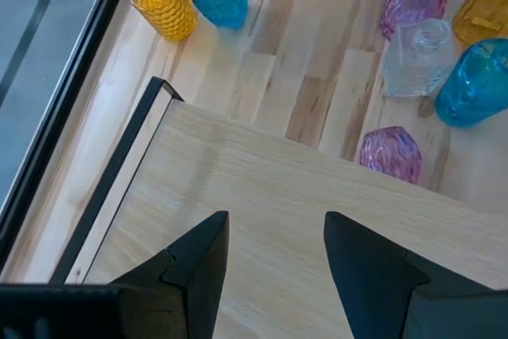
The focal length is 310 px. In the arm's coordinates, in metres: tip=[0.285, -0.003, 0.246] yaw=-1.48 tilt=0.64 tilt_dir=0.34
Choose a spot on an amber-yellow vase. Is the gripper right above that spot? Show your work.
Amber-yellow vase: at (168, 14)
Going straight down, the gripper lands at: (296, 240)
Error right in the image ≈ -0.157 m
Error up in the image ≈ 0.293 m
Image right, in the arm's axes = (cos(yaw), sin(yaw)) = (cos(-1.48), sin(-1.48)) = (0.091, -0.996)
Image up, in the arm's axes = (-sin(yaw), cos(yaw)) = (0.996, 0.091)
Move = error right · image right + error up · image up = -0.157 · (0.091, -0.996) + 0.293 · (0.996, 0.091) = (0.278, 0.183) m
Target = tip + move = (0.285, -0.003) + (0.278, 0.183) = (0.563, 0.180) m
Distance to move = √(0.278² + 0.183²) = 0.333 m
Lined up (within 0.02 m)? 0.333 ≥ 0.02, so no
